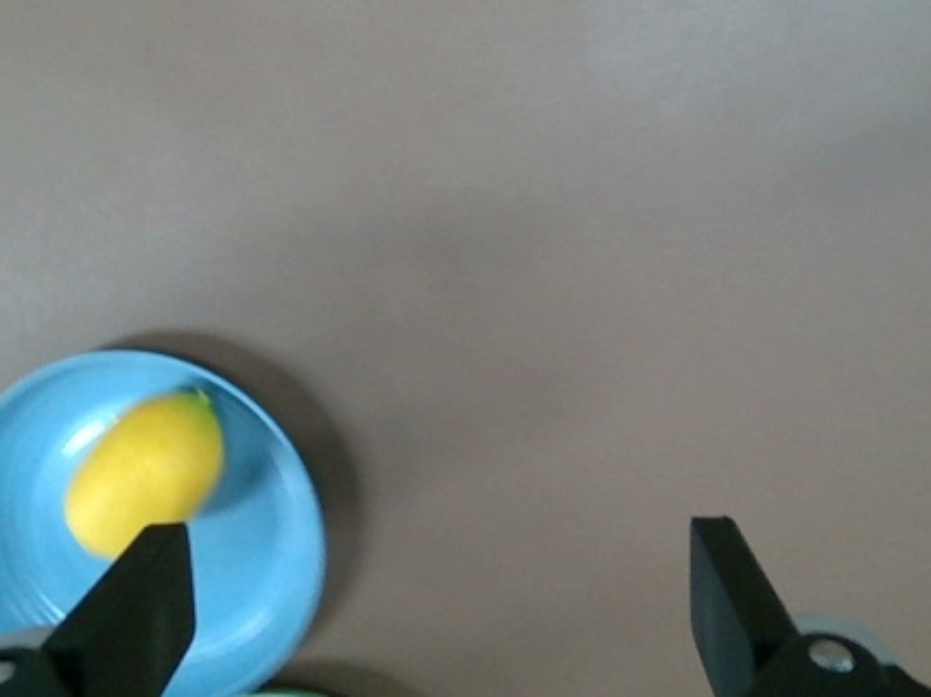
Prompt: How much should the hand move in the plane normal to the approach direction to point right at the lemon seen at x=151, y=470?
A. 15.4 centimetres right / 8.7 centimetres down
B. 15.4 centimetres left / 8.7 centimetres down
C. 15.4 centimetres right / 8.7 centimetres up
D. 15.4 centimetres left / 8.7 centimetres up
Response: B

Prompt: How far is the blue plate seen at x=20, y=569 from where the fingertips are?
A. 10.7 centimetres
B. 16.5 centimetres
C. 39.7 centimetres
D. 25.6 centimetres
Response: C

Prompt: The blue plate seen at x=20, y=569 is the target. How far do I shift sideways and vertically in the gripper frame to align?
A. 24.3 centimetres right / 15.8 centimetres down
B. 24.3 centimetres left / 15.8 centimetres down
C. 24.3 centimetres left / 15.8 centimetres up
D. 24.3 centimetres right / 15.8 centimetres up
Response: B

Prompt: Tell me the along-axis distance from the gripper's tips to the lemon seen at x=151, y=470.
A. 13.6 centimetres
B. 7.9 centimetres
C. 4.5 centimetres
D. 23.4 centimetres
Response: D

